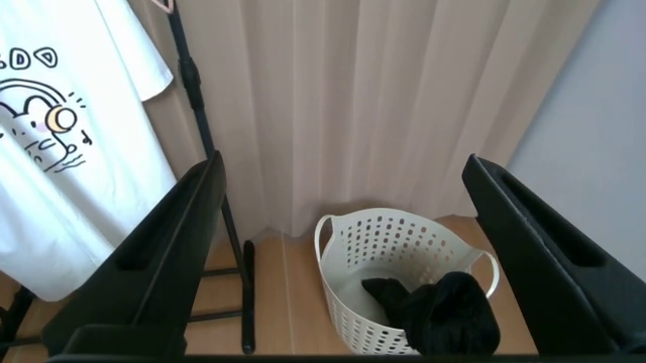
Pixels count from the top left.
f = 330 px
Query: I want the depth gap: how far behind pixel (616, 124) is pixel (217, 258)?
Result: 43.5 cm.
Query: So is pixel (418, 158) further from the camera than 50 cm, would you say?
Result: Yes.
Query: What is the distance between the camera and pixel (414, 252)?
Result: 109.3 cm.
Query: Under 200 cm from the camera, pixel (280, 23)?
Result: Yes.
Query: What depth would a depth sensor at the camera report for pixel (403, 150)?
Result: 108.8 cm.
Query: How far apart, point to point, are pixel (418, 158) and pixel (78, 150)?
Result: 95.4 cm.
Query: Distance of pixel (78, 150) from the lens?
Result: 68.5 cm.
